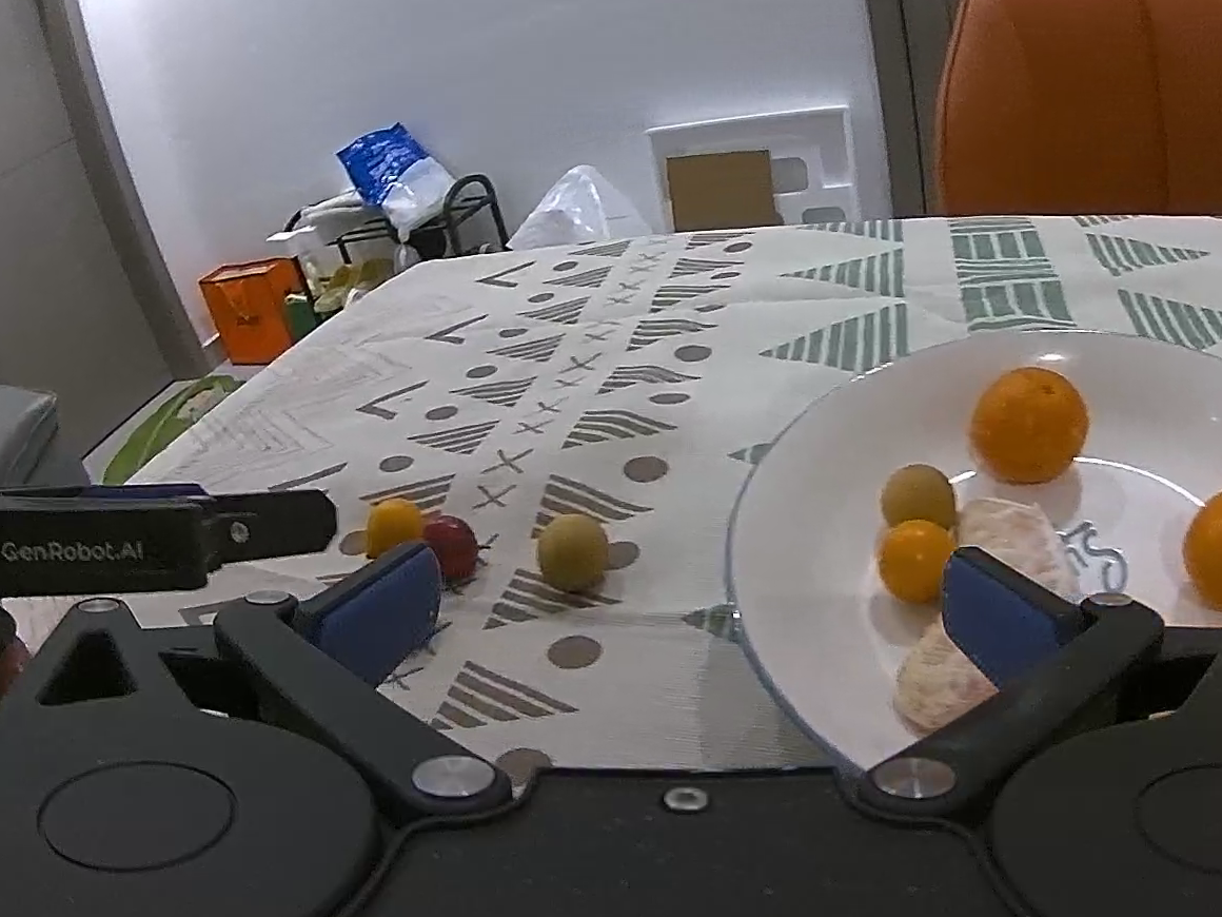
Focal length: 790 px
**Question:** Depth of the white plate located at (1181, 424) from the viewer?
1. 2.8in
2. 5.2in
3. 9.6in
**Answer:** 3

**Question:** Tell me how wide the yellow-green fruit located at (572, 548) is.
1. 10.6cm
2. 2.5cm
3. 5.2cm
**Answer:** 2

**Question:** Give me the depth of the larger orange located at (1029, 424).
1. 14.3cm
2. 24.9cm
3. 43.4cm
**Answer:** 2

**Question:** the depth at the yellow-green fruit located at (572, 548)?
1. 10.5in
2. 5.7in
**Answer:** 1

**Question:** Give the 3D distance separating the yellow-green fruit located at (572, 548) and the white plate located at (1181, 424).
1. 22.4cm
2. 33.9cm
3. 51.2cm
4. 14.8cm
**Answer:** 1

